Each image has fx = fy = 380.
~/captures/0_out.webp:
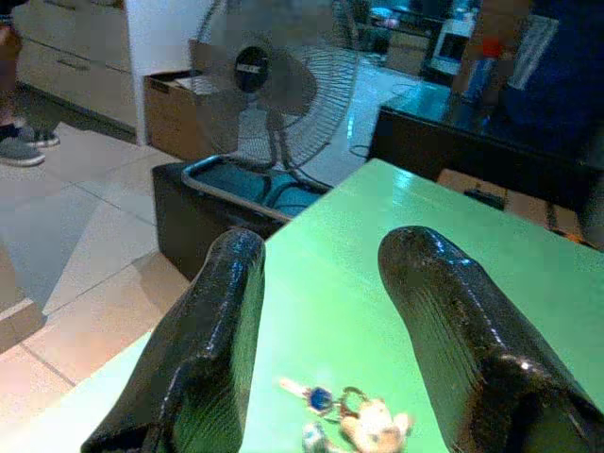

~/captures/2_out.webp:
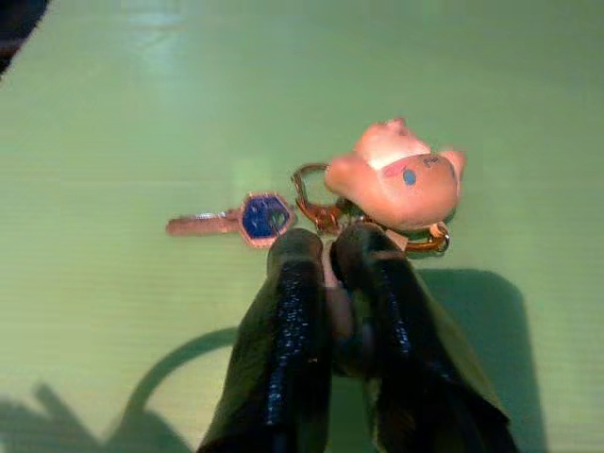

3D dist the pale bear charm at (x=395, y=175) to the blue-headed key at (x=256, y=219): 2.0 in
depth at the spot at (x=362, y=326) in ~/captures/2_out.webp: 2.8 in
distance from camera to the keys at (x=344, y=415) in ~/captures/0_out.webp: 10.9 in
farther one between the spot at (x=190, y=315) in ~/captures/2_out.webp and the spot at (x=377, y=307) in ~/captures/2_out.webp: The spot at (x=190, y=315) in ~/captures/2_out.webp
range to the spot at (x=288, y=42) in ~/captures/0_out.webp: 29.8 in
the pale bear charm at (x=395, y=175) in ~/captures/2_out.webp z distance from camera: 4.7 in
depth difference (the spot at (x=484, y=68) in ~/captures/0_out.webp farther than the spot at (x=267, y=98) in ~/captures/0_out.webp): 9.2 in
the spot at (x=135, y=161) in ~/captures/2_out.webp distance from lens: 6.0 in
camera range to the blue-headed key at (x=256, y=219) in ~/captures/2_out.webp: 5.3 in
